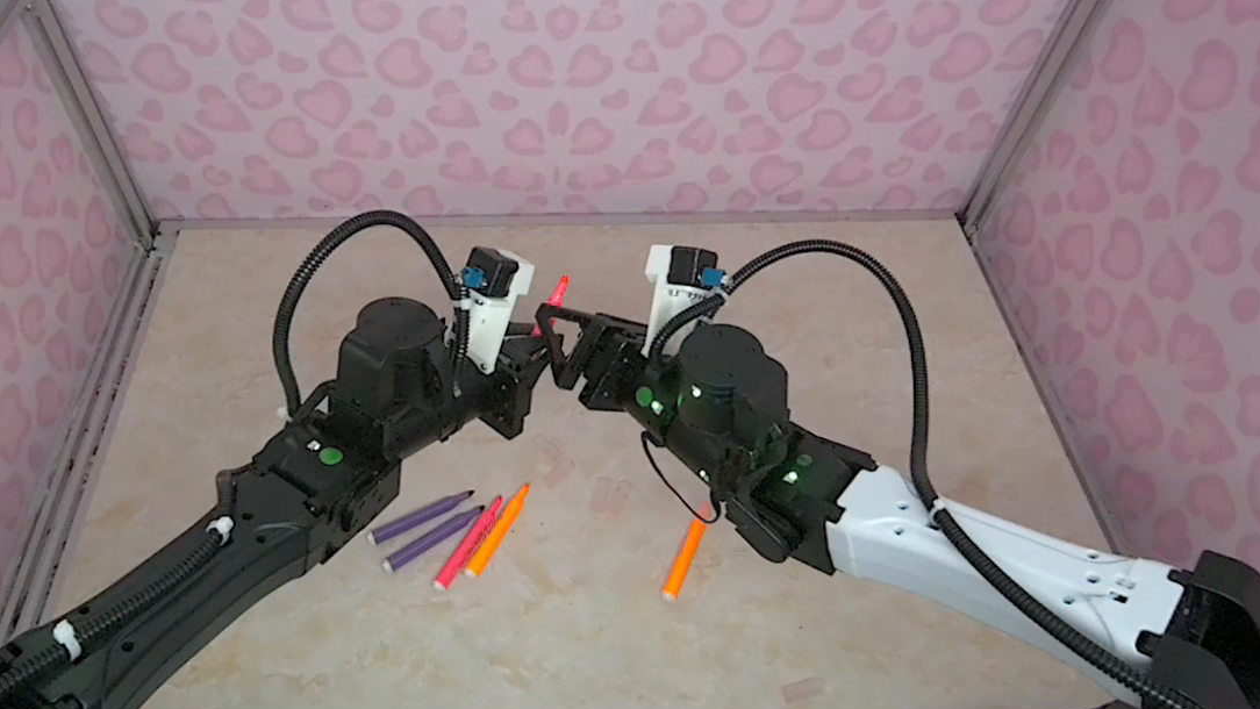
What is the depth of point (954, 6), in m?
1.024
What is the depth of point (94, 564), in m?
0.927
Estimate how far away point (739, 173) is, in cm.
121.9
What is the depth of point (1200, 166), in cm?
87.8
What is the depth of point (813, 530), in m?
0.570
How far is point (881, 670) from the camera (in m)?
0.846
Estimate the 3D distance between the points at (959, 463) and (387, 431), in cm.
72.8
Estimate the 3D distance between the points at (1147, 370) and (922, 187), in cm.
38.4
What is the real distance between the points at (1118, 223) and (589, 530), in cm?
70.2
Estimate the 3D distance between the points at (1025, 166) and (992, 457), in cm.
41.0
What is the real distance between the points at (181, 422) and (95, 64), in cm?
44.9
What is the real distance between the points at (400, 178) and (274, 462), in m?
0.695
